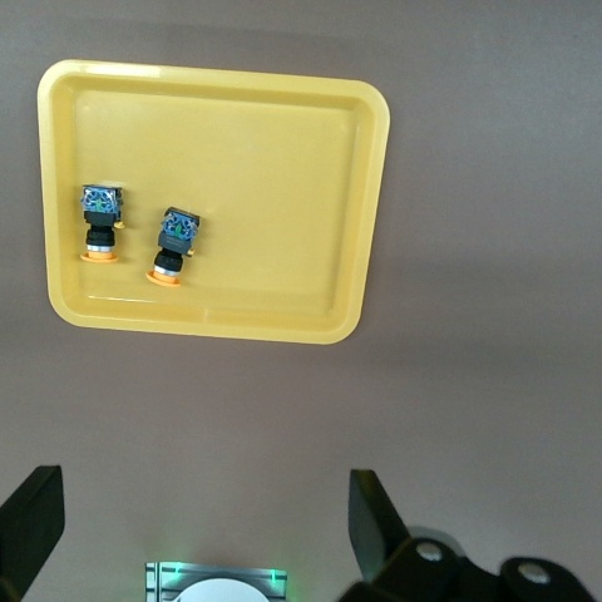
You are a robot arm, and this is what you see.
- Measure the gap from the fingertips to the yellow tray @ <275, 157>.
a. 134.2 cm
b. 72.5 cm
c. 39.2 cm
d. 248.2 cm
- c. 39.2 cm
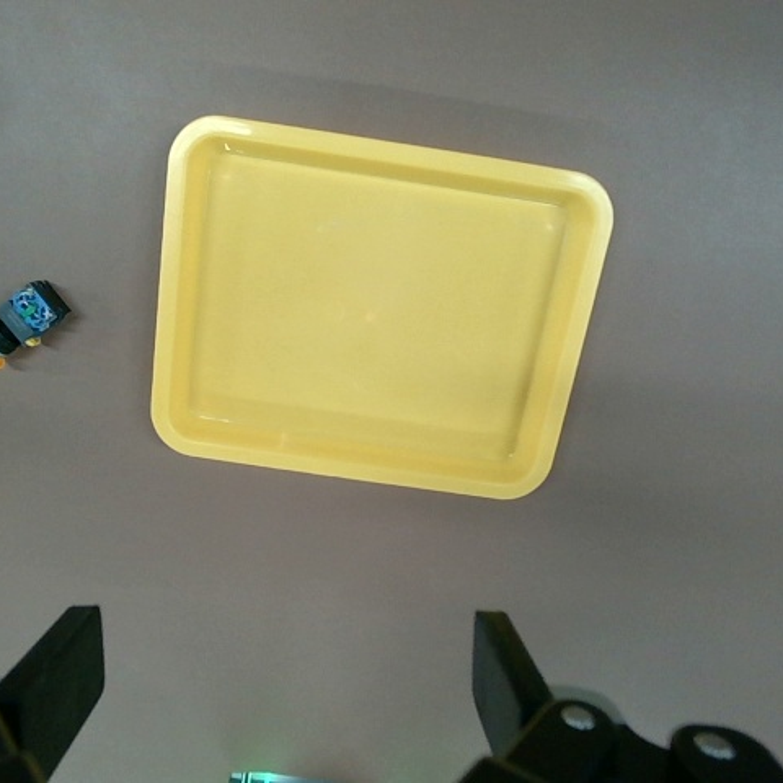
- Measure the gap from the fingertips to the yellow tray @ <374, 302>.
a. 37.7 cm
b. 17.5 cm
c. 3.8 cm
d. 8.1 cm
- a. 37.7 cm
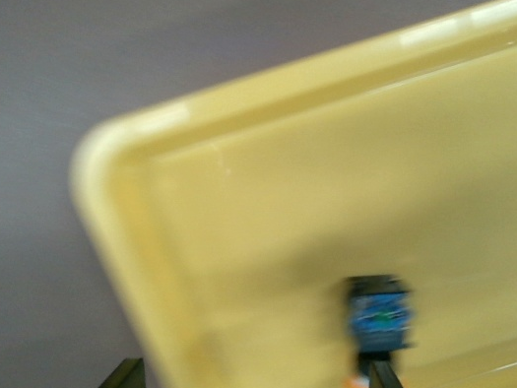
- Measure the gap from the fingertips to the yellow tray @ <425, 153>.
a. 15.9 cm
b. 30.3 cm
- a. 15.9 cm
